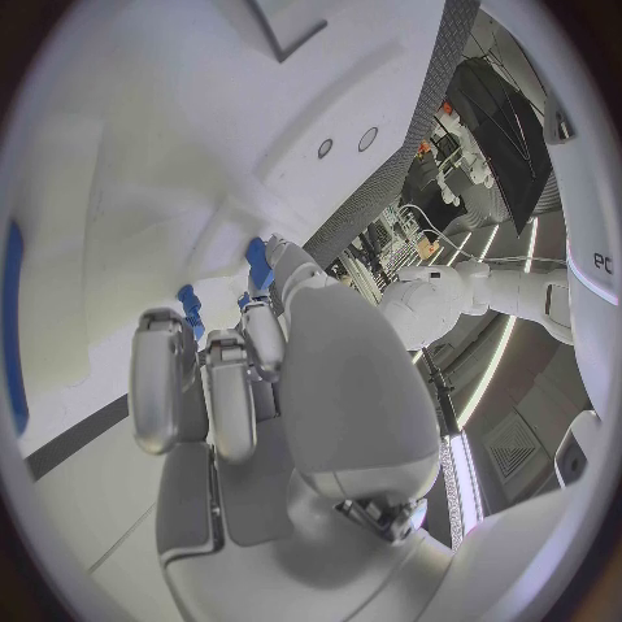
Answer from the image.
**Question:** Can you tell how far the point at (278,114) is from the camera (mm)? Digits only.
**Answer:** 62

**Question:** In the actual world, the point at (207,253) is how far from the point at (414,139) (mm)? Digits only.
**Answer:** 364

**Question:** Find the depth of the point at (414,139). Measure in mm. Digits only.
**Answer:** 230

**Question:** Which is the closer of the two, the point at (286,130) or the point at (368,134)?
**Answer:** point at (286,130)

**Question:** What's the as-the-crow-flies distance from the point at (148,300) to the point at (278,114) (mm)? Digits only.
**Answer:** 115

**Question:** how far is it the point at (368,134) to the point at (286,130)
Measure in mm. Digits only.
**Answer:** 85

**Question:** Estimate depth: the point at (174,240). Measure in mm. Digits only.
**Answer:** 74

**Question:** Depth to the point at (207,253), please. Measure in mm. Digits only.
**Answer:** 104

